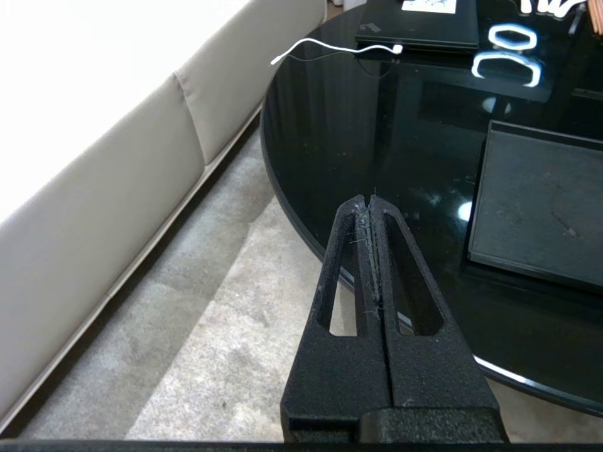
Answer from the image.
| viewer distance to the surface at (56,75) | 83 centimeters. |
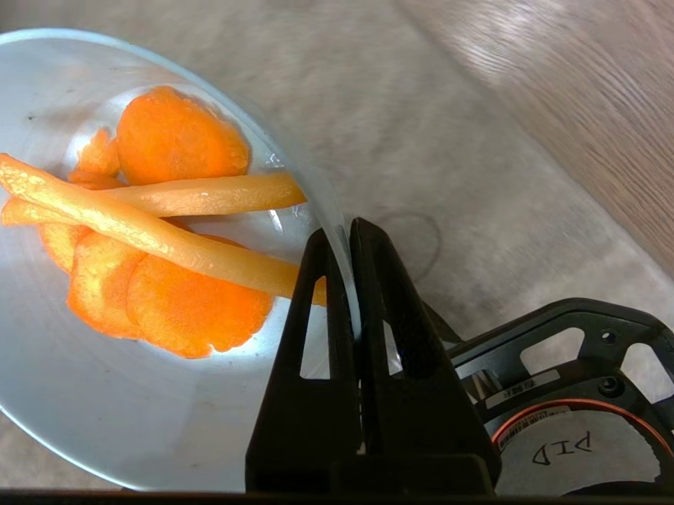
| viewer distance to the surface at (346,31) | 66 centimeters. |
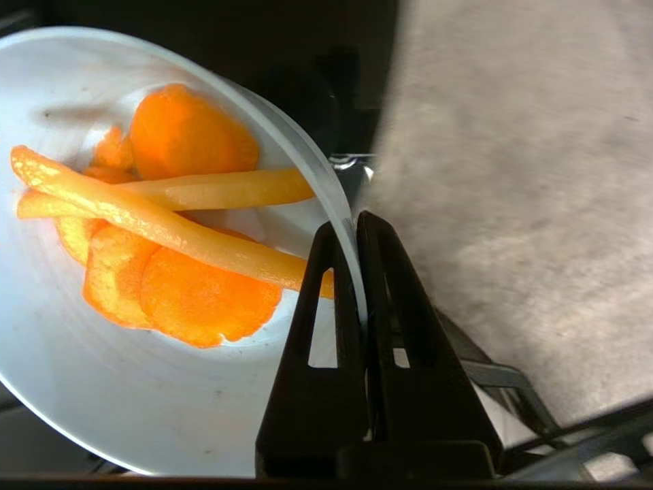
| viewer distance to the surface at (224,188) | 13 centimeters. |
